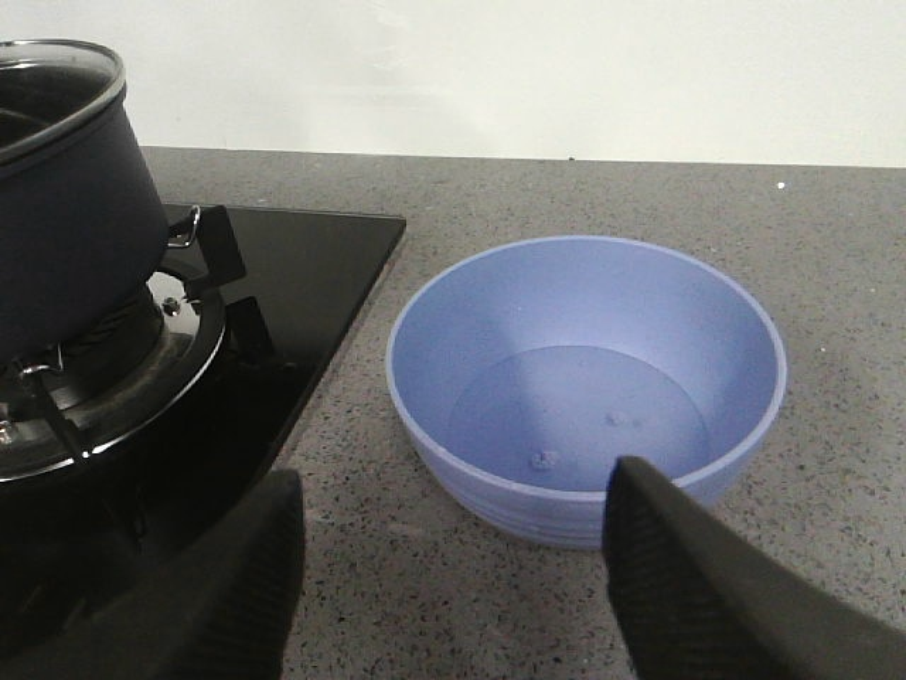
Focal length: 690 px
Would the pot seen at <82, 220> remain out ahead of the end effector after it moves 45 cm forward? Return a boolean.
False
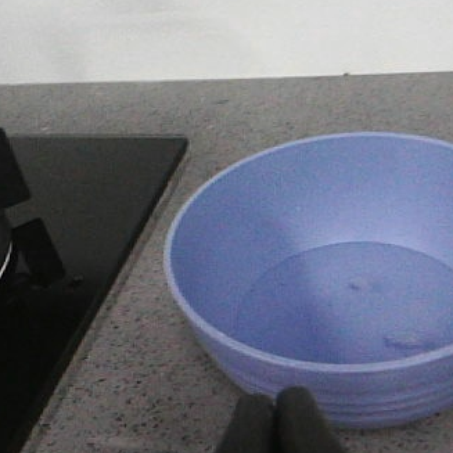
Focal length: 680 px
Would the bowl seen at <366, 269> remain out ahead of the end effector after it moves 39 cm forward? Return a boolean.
False
